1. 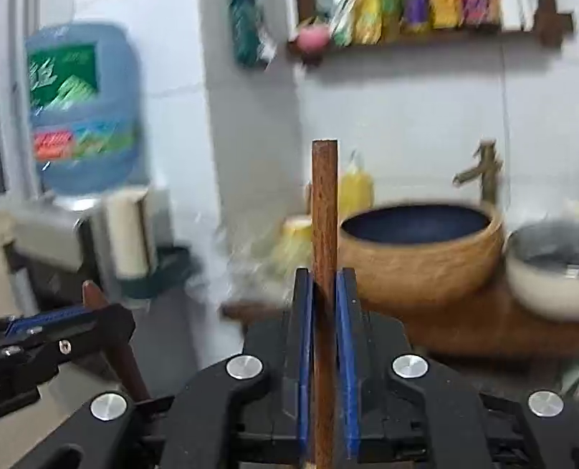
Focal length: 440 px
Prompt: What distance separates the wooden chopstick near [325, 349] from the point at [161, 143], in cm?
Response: 98.0

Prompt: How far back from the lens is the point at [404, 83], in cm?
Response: 109.0

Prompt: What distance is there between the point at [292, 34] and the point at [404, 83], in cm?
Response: 36.6

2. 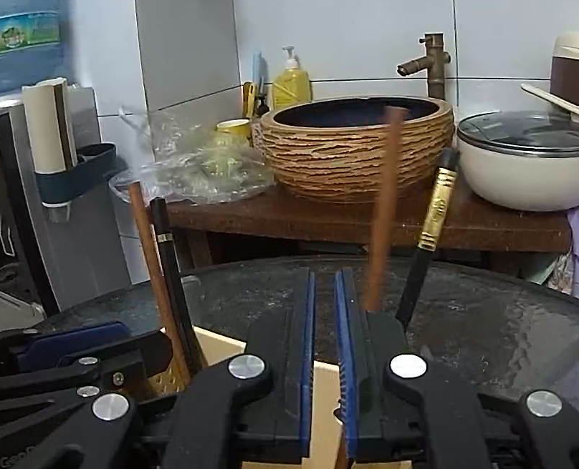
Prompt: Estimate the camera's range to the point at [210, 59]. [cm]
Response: 103.9

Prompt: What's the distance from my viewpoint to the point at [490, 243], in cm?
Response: 63.8

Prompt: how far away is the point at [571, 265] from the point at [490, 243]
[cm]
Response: 14.0

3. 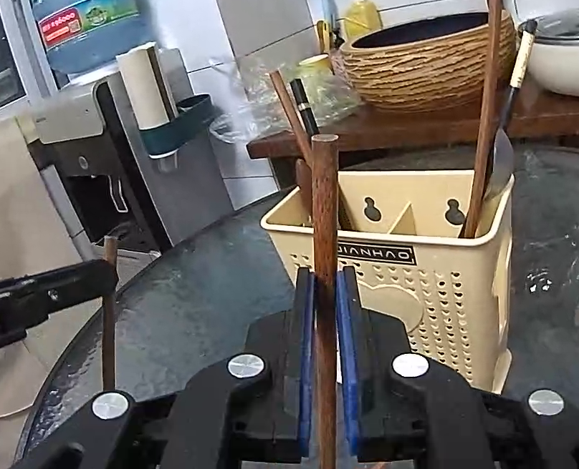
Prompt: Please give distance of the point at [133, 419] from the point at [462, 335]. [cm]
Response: 20.6

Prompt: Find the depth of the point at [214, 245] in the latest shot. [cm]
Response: 60.9

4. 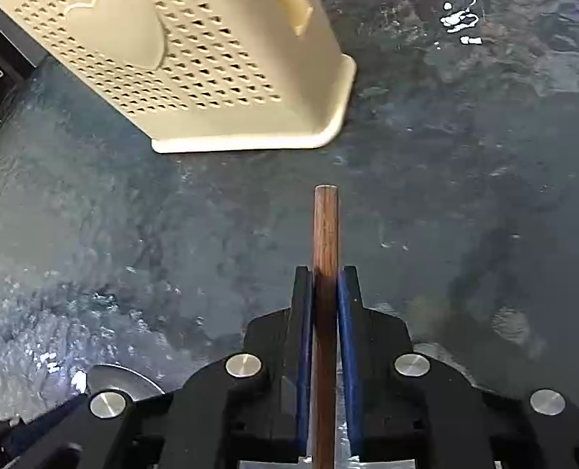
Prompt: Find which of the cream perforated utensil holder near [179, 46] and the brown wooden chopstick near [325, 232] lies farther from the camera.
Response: cream perforated utensil holder

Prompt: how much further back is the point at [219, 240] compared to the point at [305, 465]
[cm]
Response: 6.6

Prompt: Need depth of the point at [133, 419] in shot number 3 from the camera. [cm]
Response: 7.2

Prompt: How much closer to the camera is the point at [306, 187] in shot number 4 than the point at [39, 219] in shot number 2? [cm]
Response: 58.4

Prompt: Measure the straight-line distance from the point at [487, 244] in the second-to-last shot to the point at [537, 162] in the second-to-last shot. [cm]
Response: 42.4

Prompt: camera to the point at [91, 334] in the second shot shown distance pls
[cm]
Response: 18.2

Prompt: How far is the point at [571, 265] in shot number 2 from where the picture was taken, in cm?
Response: 58.9

